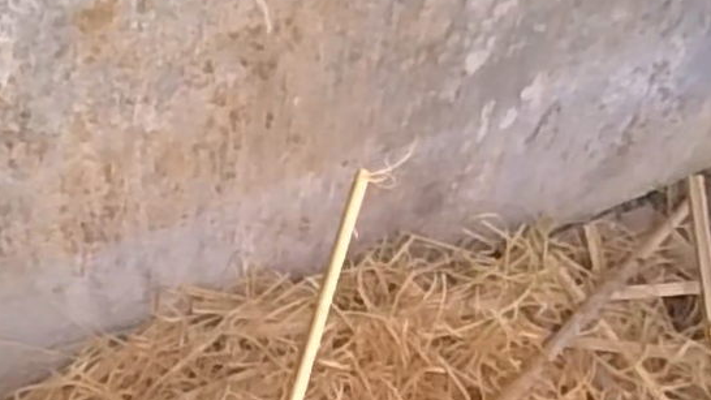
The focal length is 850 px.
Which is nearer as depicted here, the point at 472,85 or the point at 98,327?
the point at 98,327

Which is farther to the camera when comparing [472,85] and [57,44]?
[472,85]

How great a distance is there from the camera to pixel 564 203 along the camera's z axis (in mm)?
1316

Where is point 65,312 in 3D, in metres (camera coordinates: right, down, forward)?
(-0.307, 0.119, 0.888)

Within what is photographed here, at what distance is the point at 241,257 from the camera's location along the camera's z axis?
984 mm

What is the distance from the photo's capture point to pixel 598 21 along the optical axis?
1.070 m

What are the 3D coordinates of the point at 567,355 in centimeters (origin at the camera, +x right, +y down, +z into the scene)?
(25.7, 18.9, 109.2)

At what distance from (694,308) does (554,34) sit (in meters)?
0.486

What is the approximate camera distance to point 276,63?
81.5 cm

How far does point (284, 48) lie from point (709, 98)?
2.730ft

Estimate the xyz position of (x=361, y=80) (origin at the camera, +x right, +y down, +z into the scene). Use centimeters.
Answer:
(0.6, -12.6, 89.7)

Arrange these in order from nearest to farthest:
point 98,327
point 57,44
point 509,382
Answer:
point 57,44
point 98,327
point 509,382

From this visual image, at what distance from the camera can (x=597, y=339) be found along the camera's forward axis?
113.0cm

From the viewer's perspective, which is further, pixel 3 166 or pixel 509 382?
pixel 509 382

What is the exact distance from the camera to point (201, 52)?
75.2 cm

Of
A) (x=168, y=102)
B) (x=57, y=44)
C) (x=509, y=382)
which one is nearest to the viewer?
(x=57, y=44)

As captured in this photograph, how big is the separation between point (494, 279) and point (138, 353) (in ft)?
1.534

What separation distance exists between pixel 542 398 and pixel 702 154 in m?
0.657

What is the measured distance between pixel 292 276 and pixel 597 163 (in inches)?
21.55

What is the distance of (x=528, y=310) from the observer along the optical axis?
112.9 centimetres

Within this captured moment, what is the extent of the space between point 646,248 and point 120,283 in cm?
82.0

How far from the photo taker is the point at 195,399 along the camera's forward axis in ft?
3.164

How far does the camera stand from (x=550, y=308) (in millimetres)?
1141
